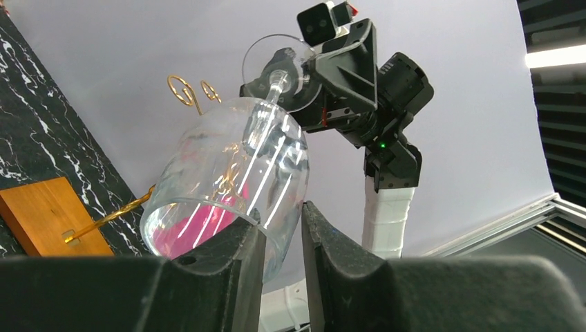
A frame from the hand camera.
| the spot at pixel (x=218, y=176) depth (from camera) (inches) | 4.9 |
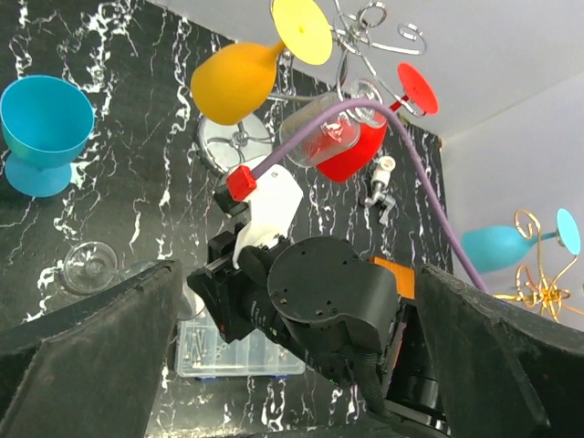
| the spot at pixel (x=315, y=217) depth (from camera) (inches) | 30.5 |
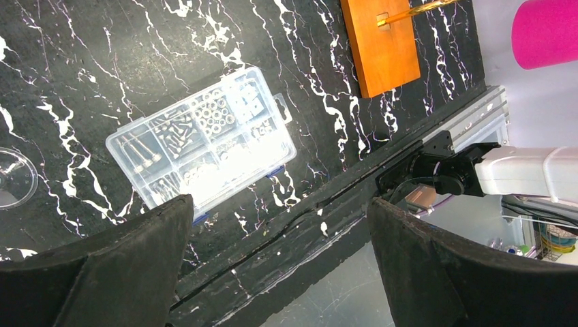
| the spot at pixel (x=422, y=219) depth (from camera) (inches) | 24.1 |
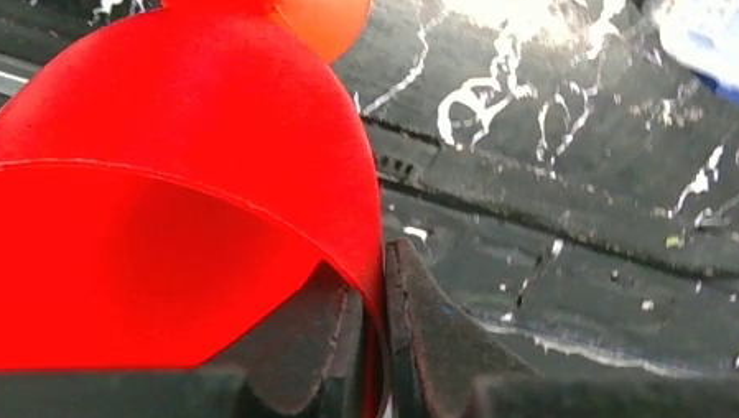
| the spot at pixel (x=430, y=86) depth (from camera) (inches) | 12.6 |
